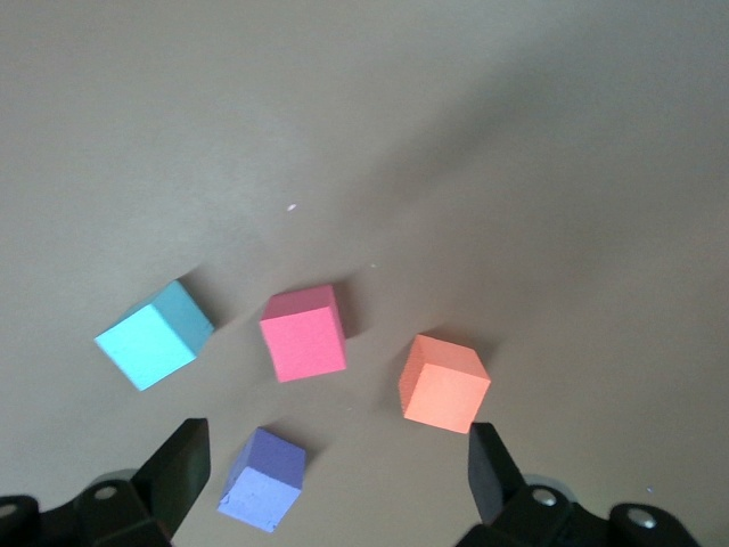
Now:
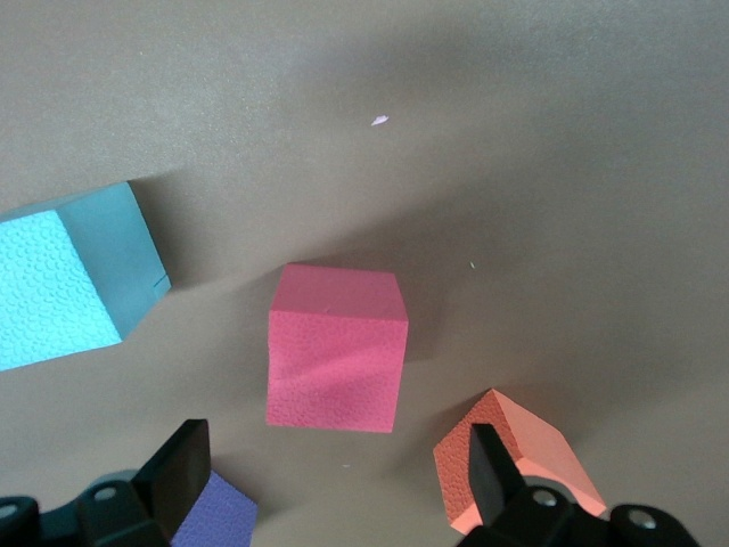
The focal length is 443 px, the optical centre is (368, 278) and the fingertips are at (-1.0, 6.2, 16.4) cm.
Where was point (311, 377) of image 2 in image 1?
[293, 350]
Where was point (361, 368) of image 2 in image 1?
[317, 336]
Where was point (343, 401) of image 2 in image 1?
[314, 358]
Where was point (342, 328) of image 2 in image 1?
[299, 319]
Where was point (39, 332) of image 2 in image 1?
[157, 363]
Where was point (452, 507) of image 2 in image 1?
[404, 407]
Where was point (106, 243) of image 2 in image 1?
[175, 313]
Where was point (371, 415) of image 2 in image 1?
[331, 361]
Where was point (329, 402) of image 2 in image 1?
[307, 361]
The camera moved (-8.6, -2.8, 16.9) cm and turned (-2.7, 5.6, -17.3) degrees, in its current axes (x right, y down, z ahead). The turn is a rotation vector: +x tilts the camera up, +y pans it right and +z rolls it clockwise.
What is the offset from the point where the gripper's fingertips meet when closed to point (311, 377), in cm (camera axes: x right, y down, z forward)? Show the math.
In image 1: (293, 350)
Lens distortion: small
Without the rotation = (293, 350) rotated by (2.7, -5.6, 17.3) degrees = (233, 298)
Shift in y = 298 − 377 = -79 px
Pixels from centre = 298 − 278 = 20 px
Depth = (focal length × move down − pixels from centre × move ahead) ÷ shift = (443 × (-2.8) − 20 × 16.9) ÷ (-79) = (-1240.4 − 338) ÷ (-79) = -1578.4 ÷ (-79) = 20.0 cm
Right of the camera = (x − centre x) × depth ÷ focal length = (311 − 368) × 20.0 ÷ 443 = -2.6 cm
Down from the camera = (y − centre y) × depth ÷ focal length = (377 − 278) × 20.0 ÷ 443 = 4.5 cm
Offset = (right, down, depth) − fingertips = (-2.6, 4.5, 20.0) − (-1.0, 6.2, 16.4) = (-1.6, -1.7, 3.6) cm
Would closing now pinch that exact spot? no
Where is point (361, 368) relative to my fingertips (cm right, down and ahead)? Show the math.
In image 1: (317, 336)
Lens distortion: small
Without the rotation = (317, 336) rotated by (2.7, -5.6, 17.3) degrees = (261, 291)
Shift in x = 261 − 361 = -100 px
Pixels from centre = 261 − 368 = -107 px
Depth = (focal length × move right − pixels from centre × move ahead) ÷ shift = (443 × (-8.6) − (-107) × 16.9) ÷ (-100) = (-3809.8 − (-1808.3)) ÷ (-100) = -2001.5 ÷ (-100) = 20.0 cm
Right of the camera = (x − centre x) × depth ÷ focal length = (361 − 368) × 20.0 ÷ 443 = -0.3 cm
Down from the camera = (y − centre y) × depth ÷ focal length = (368 − 278) × 20.0 ÷ 443 = 4.1 cm
Offset = (right, down, depth) − fingertips = (-0.3, 4.1, 20.0) − (-1.0, 6.2, 16.4) = (0.7, -2.1, 3.6) cm
Would closing now pinch that exact spot? no
